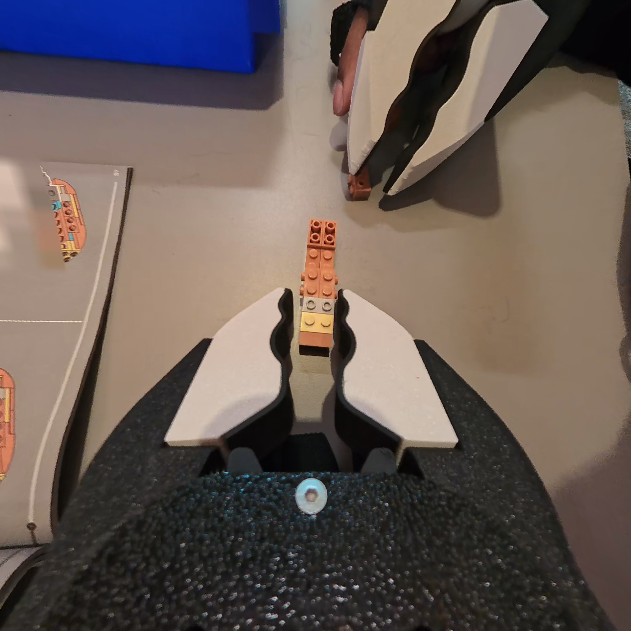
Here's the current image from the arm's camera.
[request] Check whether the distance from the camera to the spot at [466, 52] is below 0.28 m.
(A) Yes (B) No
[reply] A
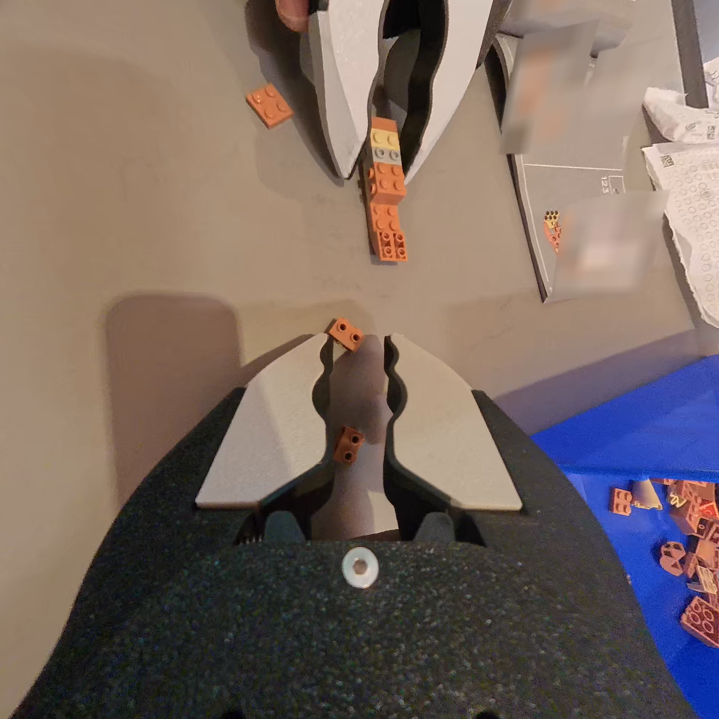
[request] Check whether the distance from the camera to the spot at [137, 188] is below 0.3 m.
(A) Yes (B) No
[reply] A
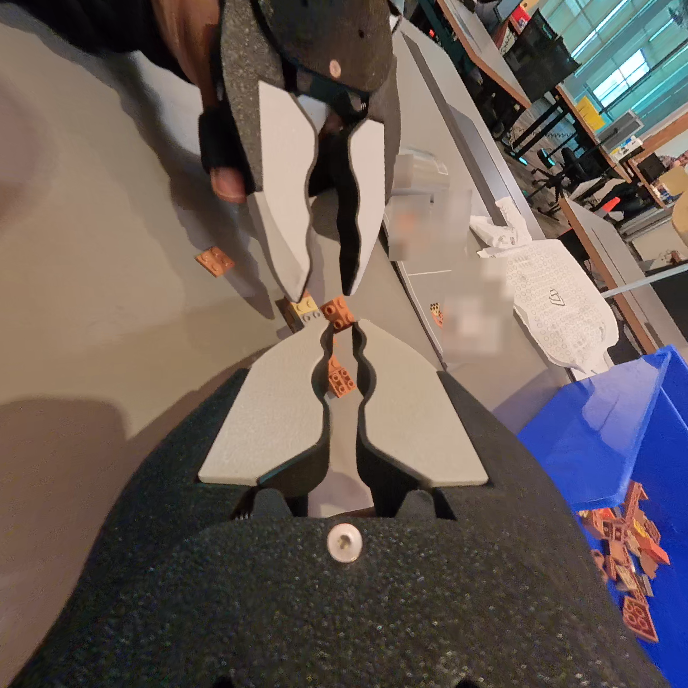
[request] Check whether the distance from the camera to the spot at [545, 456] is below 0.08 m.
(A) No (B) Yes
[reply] A
